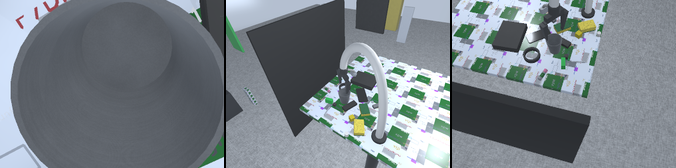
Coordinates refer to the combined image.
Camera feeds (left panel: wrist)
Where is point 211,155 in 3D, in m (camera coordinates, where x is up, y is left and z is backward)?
(-0.050, -0.069, -0.265)

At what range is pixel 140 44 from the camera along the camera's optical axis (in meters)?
0.237

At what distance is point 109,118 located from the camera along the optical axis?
21.7 centimetres

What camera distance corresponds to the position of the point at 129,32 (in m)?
0.235

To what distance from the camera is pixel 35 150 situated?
0.166 m

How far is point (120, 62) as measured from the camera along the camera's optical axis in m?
0.242

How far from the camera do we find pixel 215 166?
0.879ft

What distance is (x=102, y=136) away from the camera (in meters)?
0.201

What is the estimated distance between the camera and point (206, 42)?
0.472 feet

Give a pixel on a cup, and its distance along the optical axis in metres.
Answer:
[120,92], 0.244 metres
